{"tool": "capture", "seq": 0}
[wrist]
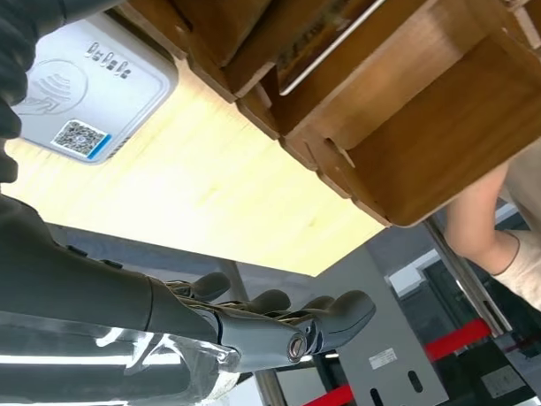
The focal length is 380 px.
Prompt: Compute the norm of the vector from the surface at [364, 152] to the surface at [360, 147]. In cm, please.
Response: 0.6

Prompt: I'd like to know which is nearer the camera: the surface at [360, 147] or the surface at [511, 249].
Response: surface at [360, 147]

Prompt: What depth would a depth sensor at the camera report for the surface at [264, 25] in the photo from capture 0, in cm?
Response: 15.4

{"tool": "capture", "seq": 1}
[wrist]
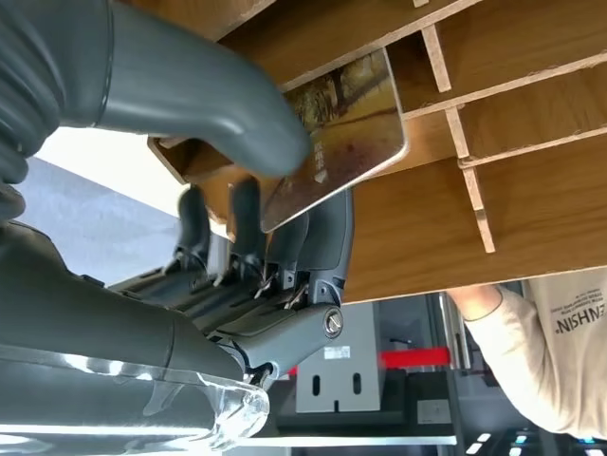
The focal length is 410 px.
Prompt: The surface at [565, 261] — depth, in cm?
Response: 15.0

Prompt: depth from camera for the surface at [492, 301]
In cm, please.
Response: 67.1

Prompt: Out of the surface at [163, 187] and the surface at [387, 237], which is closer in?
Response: surface at [387, 237]

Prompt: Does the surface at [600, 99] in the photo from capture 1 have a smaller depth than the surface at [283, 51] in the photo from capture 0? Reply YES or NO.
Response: YES

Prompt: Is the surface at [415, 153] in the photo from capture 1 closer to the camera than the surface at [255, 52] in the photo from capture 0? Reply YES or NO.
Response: NO

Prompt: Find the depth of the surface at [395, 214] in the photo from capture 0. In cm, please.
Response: 21.1

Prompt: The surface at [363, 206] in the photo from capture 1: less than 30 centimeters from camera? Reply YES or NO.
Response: YES

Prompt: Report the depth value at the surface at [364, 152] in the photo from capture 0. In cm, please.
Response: 23.7

